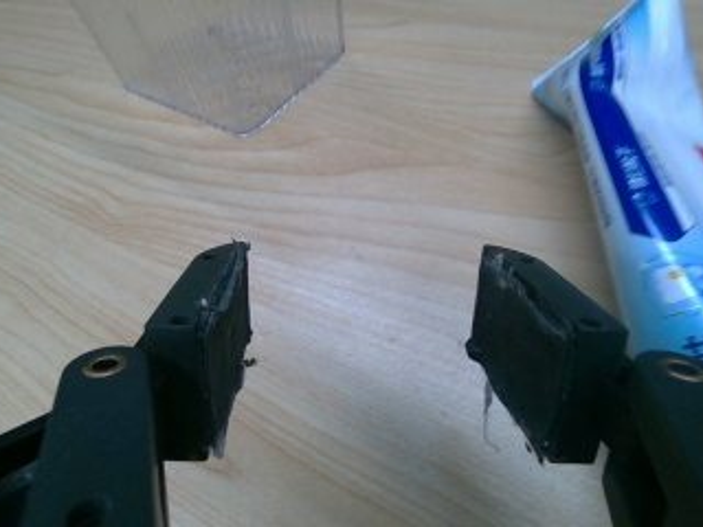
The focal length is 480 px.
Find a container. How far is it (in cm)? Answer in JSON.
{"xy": [222, 55], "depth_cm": 18.6}
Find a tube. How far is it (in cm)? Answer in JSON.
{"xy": [651, 187], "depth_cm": 12.0}
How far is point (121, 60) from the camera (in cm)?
23.5
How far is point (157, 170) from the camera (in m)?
0.215
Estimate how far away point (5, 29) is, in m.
0.337
